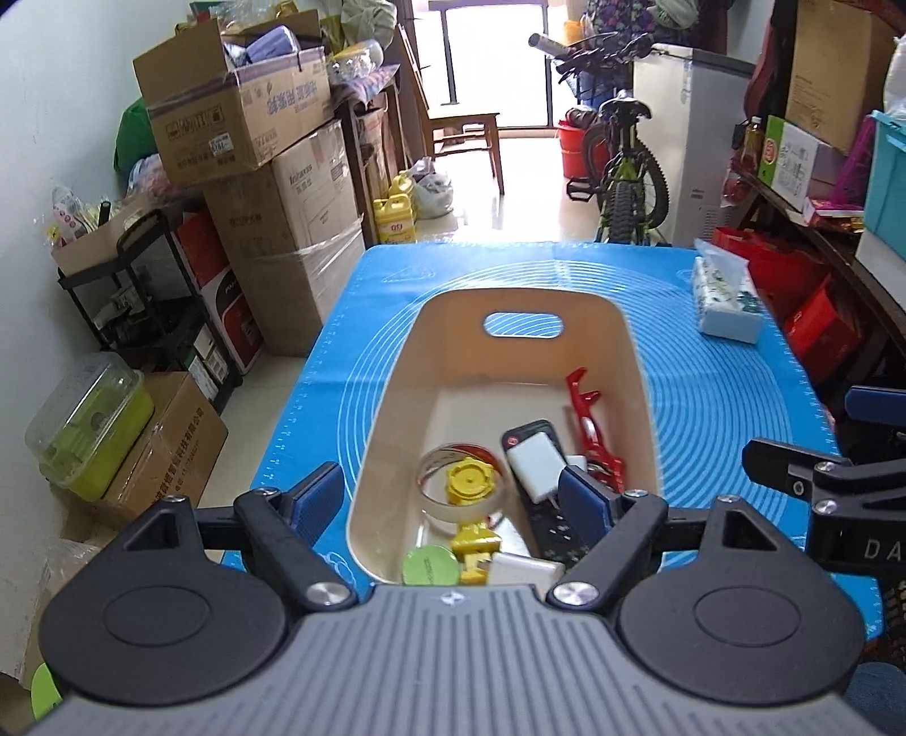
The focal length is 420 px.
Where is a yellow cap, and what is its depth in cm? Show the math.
Position in the image: (470, 479)
Opposite edges: (447, 482), (494, 479)
Size in pixels = sqrt((494 - 447)^2 + (482 - 479)^2) = 47 px
True size ≈ 4.1 cm
Distance = focal length * true size / size in pixels = 420 * 4.1 / 47 = 36.6 cm
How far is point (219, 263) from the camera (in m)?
1.017
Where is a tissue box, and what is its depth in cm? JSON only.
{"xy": [731, 315], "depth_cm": 46.6}
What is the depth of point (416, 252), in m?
0.715
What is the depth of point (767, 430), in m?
0.383
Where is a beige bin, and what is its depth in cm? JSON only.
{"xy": [460, 384], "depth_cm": 47.4}
